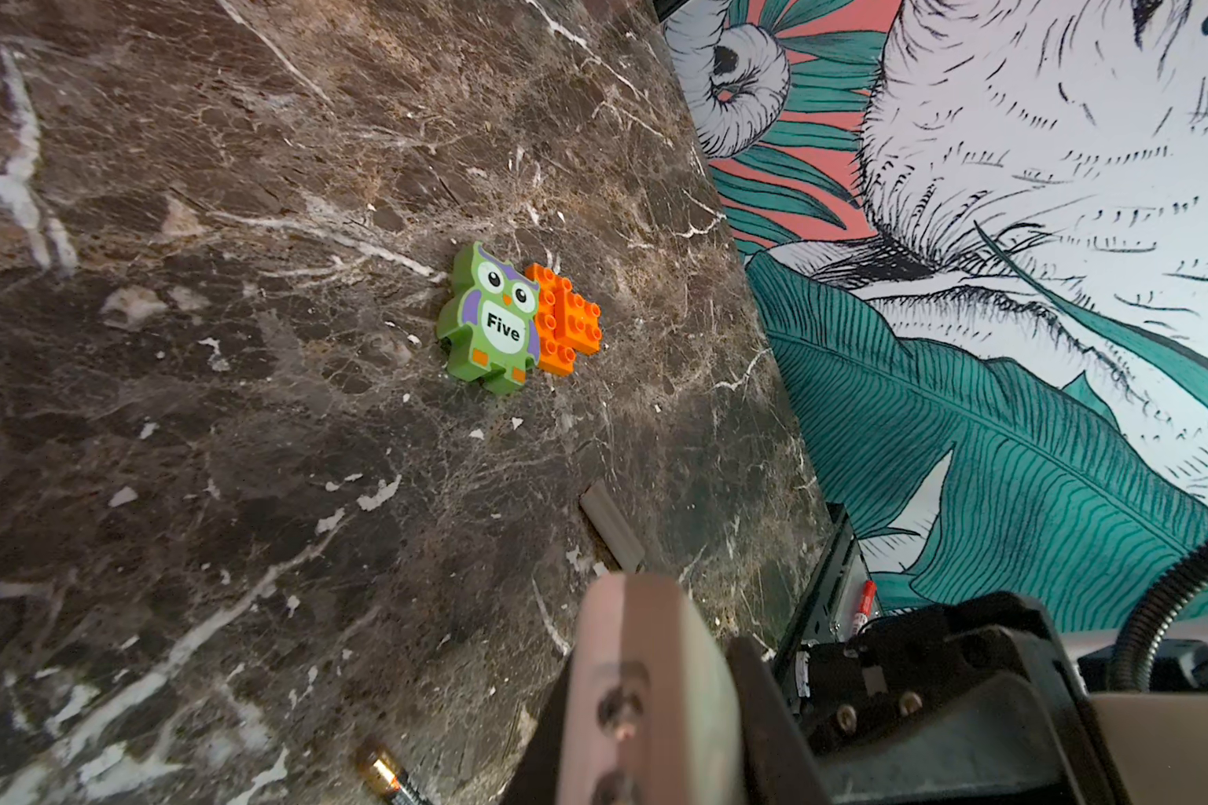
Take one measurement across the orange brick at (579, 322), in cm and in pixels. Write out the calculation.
Real size ≈ 3.6 cm
Edge pixels: (579, 294), (579, 352)
Size in pixels = 352 - 294 = 58 px
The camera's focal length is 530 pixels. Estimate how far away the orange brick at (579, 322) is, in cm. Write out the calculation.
Distance = focal length · real size / size in pixels = 530 · 3.6 / 58 = 32.9 cm
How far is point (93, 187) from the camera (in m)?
0.177
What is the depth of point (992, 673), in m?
0.126
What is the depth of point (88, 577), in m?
0.151
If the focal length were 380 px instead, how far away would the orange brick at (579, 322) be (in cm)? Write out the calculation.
Distance = focal length · real size / size in pixels = 380 · 3.6 / 58 = 23.6 cm
